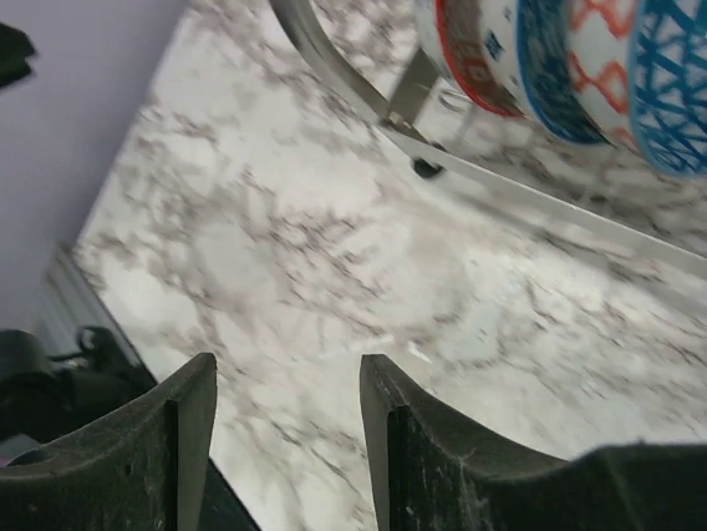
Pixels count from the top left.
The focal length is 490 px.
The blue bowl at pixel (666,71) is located 13.9 centimeters from the end effector's fingertips.
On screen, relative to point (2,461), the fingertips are higher.
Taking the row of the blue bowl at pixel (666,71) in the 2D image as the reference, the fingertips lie below it.
